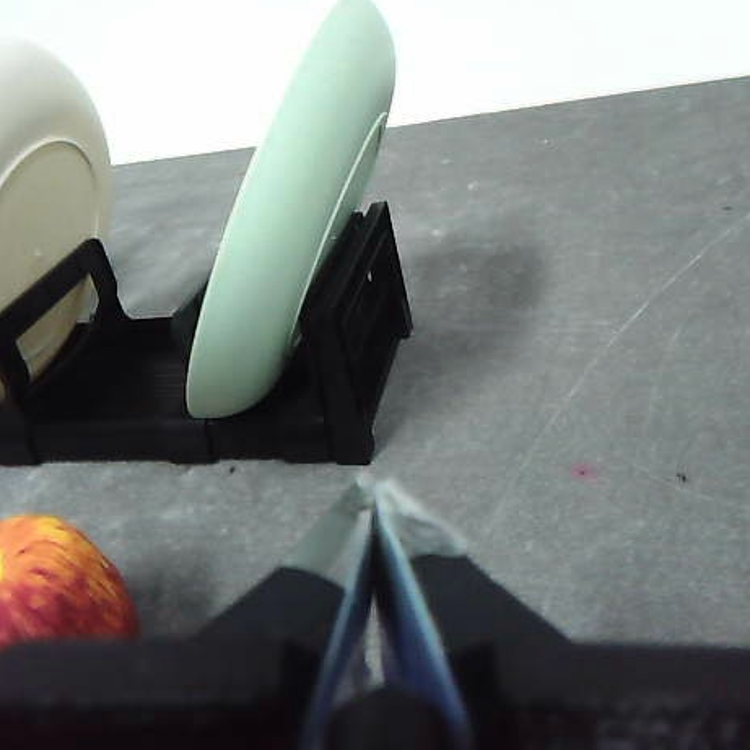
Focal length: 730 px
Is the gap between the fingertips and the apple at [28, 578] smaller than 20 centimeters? Yes.
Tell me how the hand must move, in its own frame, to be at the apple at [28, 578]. Left by 10.3 centimeters; down by 6.8 centimeters; forward by 6.5 centimeters.
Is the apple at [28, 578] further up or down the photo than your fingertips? Down.
